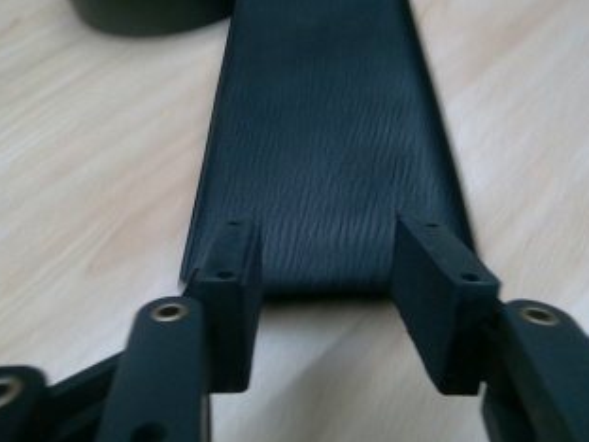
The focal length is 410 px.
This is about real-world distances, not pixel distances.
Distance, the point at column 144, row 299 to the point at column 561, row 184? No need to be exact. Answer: I'd say 16 centimetres.
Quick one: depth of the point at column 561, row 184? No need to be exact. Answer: Somewhere near 16 centimetres.
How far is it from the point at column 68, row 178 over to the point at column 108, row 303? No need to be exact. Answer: About 7 centimetres, straight-line.
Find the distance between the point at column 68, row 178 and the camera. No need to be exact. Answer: Approximately 18 centimetres.
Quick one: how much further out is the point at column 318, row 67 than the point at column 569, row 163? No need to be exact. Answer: Something like 3 centimetres.
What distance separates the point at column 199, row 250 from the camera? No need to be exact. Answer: 14 centimetres or so.
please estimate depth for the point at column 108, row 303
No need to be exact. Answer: Looks like 15 centimetres.
